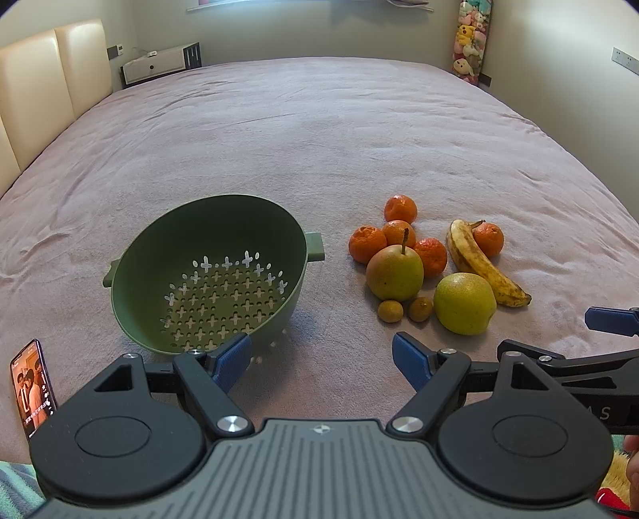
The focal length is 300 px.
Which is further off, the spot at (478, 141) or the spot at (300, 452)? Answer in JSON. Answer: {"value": "spot at (478, 141)"}
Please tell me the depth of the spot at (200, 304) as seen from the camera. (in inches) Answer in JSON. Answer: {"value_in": 12.8}
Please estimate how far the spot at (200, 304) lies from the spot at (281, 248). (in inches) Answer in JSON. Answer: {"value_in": 4.5}
